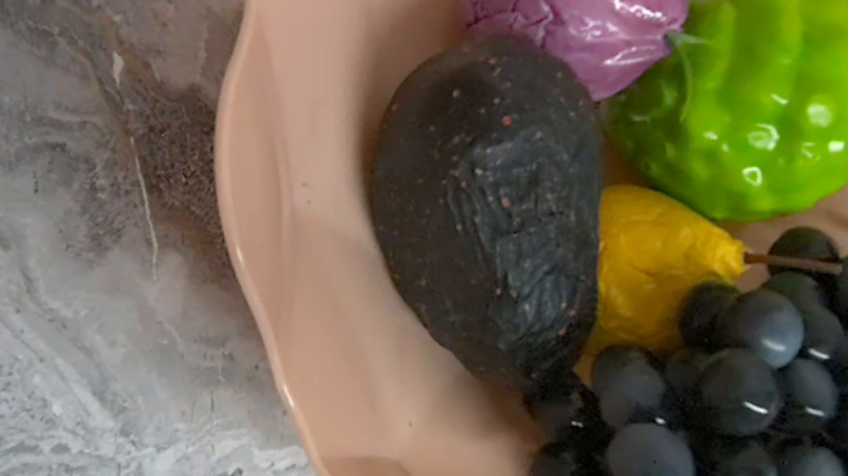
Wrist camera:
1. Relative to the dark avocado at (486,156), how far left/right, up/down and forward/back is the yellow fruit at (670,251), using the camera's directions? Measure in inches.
2.2in right / 0.8in down / 1.2in forward
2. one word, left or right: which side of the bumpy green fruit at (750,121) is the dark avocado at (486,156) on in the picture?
Left
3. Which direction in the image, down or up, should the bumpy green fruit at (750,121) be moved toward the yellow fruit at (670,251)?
Down
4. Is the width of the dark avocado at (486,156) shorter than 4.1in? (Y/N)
Y
